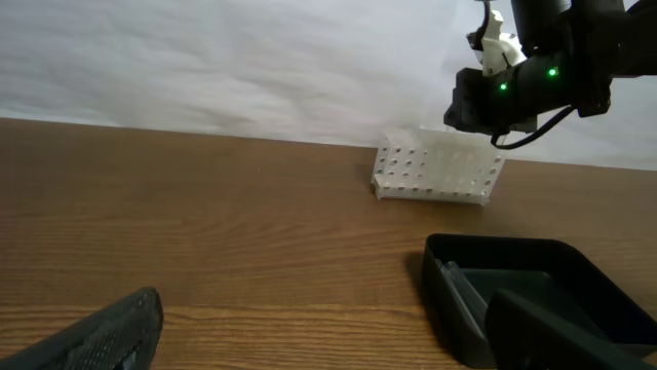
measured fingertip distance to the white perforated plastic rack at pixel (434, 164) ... 42 centimeters
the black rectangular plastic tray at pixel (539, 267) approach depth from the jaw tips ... 24 centimeters
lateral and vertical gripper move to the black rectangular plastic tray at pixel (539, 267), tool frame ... 25 centimeters to the right, 18 centimeters down
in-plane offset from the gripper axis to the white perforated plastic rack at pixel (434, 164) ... 15 centimeters to the right, 11 centimeters down
